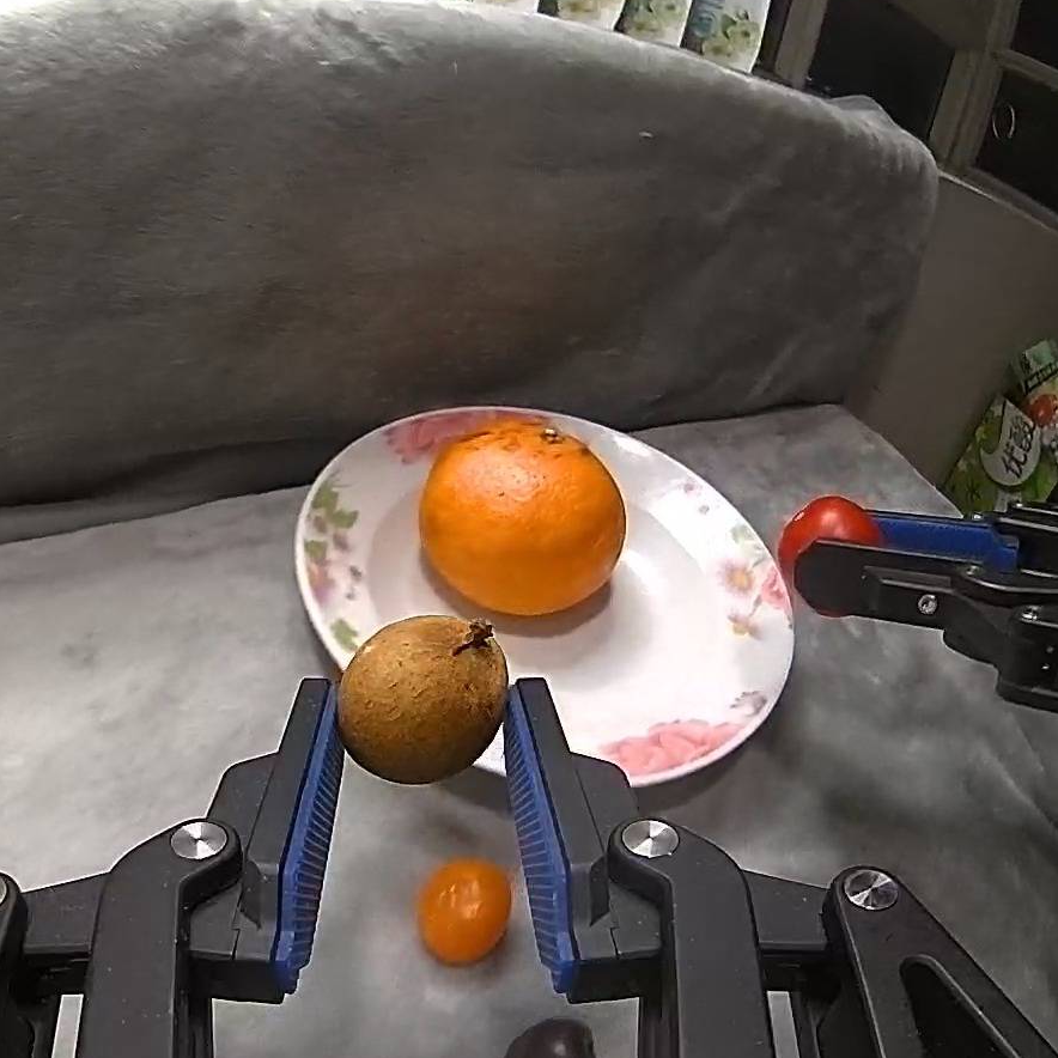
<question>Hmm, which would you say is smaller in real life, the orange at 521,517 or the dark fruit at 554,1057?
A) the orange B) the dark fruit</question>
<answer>B</answer>
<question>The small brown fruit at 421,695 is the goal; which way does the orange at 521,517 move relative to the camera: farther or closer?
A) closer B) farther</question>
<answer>A</answer>
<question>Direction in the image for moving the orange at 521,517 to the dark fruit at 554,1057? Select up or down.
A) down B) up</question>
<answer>A</answer>
